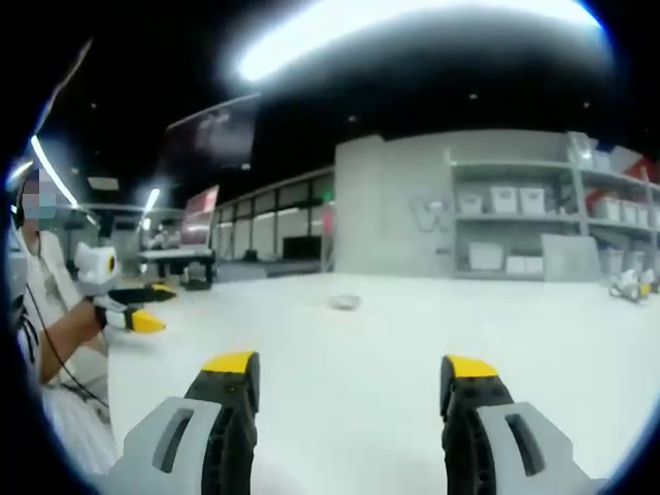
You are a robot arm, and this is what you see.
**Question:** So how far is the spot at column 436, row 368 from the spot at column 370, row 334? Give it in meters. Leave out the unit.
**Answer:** 0.140

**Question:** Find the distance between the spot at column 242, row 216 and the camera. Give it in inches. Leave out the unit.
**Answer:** 188.9

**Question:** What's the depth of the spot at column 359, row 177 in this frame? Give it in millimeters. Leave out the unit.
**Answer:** 3210

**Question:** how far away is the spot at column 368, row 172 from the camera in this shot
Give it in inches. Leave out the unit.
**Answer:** 123.9

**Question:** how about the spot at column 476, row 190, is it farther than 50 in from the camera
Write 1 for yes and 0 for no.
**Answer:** 1

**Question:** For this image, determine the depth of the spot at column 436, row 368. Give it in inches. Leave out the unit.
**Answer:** 8.4

